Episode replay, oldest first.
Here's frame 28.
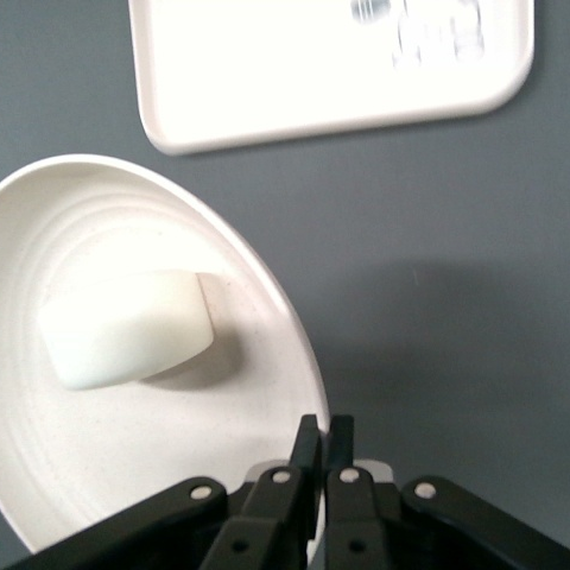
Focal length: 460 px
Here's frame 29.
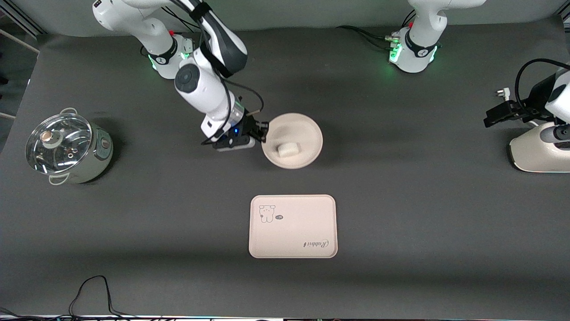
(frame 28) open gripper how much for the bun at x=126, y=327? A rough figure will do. Around 0.04 metres.
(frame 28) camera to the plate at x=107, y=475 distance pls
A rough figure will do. Around 0.22 metres.
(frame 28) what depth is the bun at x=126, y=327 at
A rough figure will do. Around 0.16 metres.
